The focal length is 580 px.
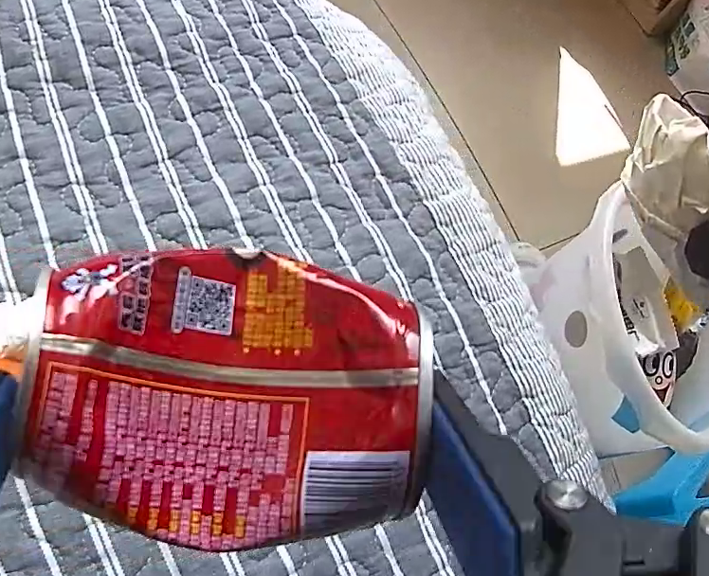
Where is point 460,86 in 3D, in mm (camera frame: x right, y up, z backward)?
(165, 288, -816)

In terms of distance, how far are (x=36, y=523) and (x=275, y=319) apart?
0.495ft

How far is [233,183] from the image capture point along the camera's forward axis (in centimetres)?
26.9

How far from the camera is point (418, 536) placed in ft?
0.81

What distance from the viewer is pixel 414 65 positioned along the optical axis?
0.79 metres

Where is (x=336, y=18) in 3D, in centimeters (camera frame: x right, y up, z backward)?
(-0.6, 17.3, -34.9)

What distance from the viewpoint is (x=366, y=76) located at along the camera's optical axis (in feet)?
1.09

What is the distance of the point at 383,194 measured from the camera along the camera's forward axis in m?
0.30

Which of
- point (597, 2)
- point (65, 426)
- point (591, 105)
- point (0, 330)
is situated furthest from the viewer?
point (597, 2)

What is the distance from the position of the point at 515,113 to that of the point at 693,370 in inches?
21.56

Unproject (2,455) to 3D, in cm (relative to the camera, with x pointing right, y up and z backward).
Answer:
(-5.9, -3.1, -8.5)

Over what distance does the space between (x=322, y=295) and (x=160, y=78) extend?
0.705ft

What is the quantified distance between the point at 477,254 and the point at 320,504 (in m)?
0.23

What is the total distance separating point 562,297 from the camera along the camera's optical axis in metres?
0.36

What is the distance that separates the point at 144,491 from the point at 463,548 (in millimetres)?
57

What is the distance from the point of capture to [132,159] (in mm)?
251

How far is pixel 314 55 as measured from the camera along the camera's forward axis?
12.61 inches

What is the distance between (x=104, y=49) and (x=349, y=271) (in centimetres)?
16.8

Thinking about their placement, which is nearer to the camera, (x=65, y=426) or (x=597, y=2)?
(x=65, y=426)

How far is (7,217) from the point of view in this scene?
0.22 metres

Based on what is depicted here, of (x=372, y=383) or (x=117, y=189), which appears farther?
(x=117, y=189)

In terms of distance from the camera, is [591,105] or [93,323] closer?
[93,323]

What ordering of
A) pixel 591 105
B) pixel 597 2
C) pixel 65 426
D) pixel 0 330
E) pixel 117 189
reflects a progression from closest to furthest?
pixel 65 426
pixel 0 330
pixel 117 189
pixel 591 105
pixel 597 2
